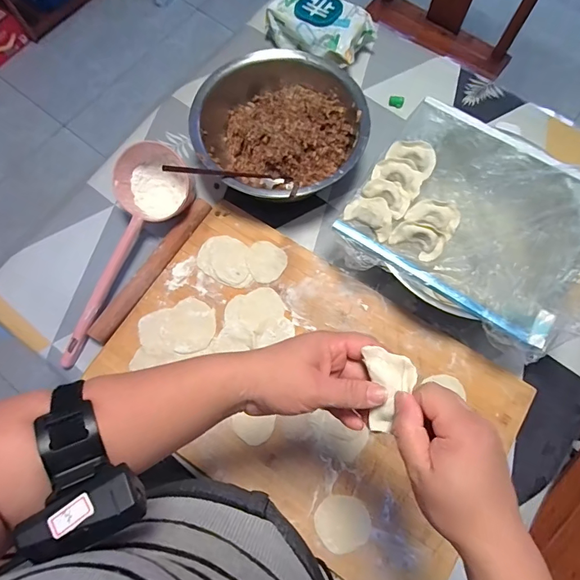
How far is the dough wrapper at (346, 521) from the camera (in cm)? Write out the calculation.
Opposite edges: (342, 494), (342, 554)
Real size ≈ 7.9 cm
Size in pixels = 554 − 494 = 60 px
Focal length ≈ 400 px
Distance from the camera = focal length × real size / size in pixels = 400 × 7.9 / 60 = 52.7 cm
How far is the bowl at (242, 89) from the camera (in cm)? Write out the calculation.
Opposite edges: (188, 124), (370, 124)
Real size ≈ 29.5 cm
Size in pixels = 370 − 188 = 182 px
Distance from the camera = focal length × real size / size in pixels = 400 × 29.5 / 182 = 64.8 cm
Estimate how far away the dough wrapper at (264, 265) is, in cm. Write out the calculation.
Opposite edges: (266, 241), (266, 284)
Real size ≈ 6.8 cm
Size in pixels = 284 − 241 = 43 px
Distance from the camera = focal length × real size / size in pixels = 400 × 6.8 / 43 = 63.3 cm
